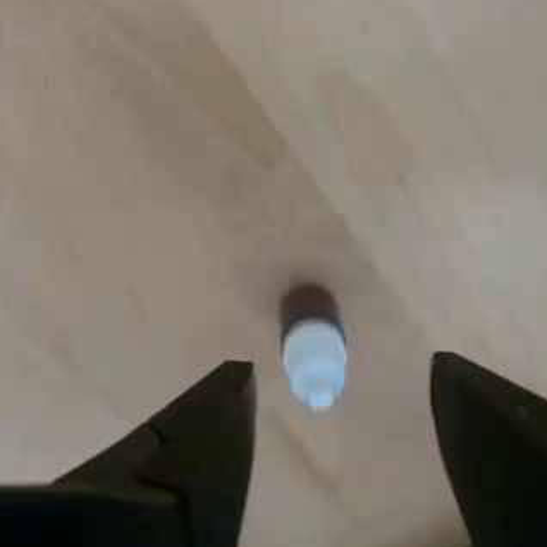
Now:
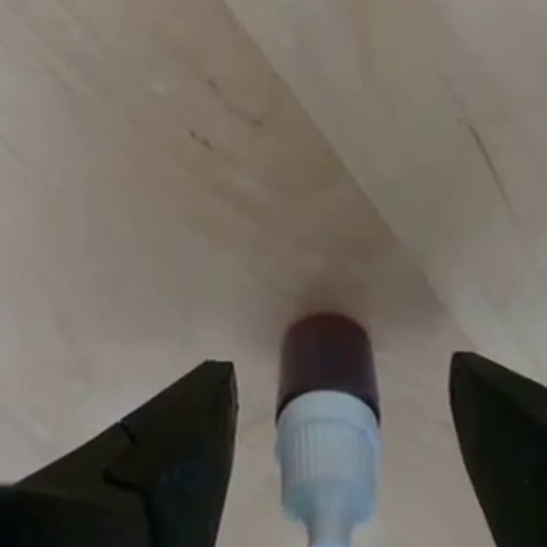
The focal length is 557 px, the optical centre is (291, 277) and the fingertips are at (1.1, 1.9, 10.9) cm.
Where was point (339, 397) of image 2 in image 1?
[319, 333]
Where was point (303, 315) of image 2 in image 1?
[293, 287]
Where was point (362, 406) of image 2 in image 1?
[334, 336]
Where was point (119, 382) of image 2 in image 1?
[170, 341]
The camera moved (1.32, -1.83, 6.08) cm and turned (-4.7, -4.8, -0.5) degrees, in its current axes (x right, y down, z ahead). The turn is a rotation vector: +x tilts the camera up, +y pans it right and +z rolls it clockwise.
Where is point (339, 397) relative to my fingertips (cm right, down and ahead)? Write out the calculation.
In image 1: (319, 333)
Lens distortion: small
With the camera's turn undone = (319, 333) rotated by (4.7, 4.8, 0.5) degrees = (366, 288)
Parallax in y = 288 − 397 = -109 px
Pixels from centre = 288 − 277 = 11 px
Depth = (focal length × move down − pixels from centre × move ahead) ÷ parallax = (557 × (-1.83) − 11 × 6.08) ÷ (-109) = (-1019.31 − 66.88) ÷ (-109) = -1086.19 ÷ (-109) = 10.0 cm
Right of the camera = (x − centre x) × depth ÷ focal length = (339 − 291) × 10.0 ÷ 557 = 0.9 cm
Down from the camera = (y − centre y) × depth ÷ focal length = (397 − 277) × 10.0 ÷ 557 = 2.2 cm
From the fingertips = (right, down, depth) − fingertips = (0.9, 2.2, 10.0) − (1.1, 1.9, 10.9) = (-0.2, 0.3, -0.9) cm
Between the fingers? yes
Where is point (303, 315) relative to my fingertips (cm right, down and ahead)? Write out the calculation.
In image 1: (293, 287)
Lens distortion: small
With the camera's turn undone = (293, 287) rotated by (4.7, 4.8, 0.5) degrees = (340, 241)
Parallax in y = 241 − 315 = -74 px
Pixels from centre = 241 − 277 = -36 px
Depth = (focal length × move down − pixels from centre × move ahead) ÷ parallax = (557 × (-1.83) − (-36) × 6.08) ÷ (-74) = (-1019.31 − (-218.88)) ÷ (-74) = -800.43 ÷ (-74) = 10.8 cm
Right of the camera = (x − centre x) × depth ÷ focal length = (303 − 291) × 10.8 ÷ 557 = 0.2 cm
Down from the camera = (y − centre y) × depth ÷ focal length = (315 − 277) × 10.8 ÷ 557 = 0.7 cm
From the fingertips = (right, down, depth) − fingertips = (0.2, 0.7, 10.8) − (1.1, 1.9, 10.9) = (-0.9, -1.2, -0.1) cm
Between the fingers? maybe
